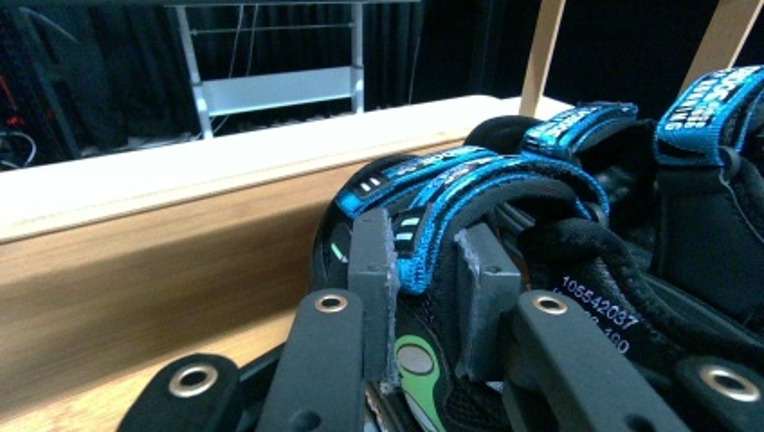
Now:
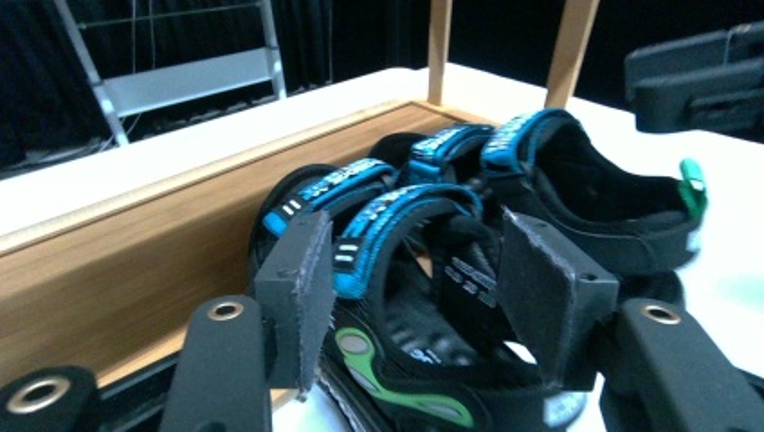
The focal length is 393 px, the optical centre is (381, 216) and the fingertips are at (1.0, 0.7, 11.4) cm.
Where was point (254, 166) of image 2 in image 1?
[327, 174]
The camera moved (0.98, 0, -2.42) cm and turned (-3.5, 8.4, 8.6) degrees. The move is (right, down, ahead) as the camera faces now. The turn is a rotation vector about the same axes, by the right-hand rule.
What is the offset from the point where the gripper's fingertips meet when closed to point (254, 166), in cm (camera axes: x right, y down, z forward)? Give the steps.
In image 1: (327, 174)
Lens distortion: small
With the camera's turn undone = (327, 174) rotated by (3.5, -8.4, -8.6) degrees = (258, 161)
Shift in y = 161 − 166 = -5 px, too small to triangulate
Depth ≈ 34.1 cm
Right of the camera = (x − centre x) × depth / focal length = (254 − 381) × 34.1 / 393 = -11.0 cm
Down from the camera = (y − centre y) × depth / focal length = (166 − 216) × 34.1 / 393 = -4.3 cm
Offset = (right, down, depth) − fingertips = (-11.0, -4.3, 34.1) − (1.0, 0.7, 11.4) = (-12.0, -5.0, 22.7) cm
Is that point where the fingertips would close? no
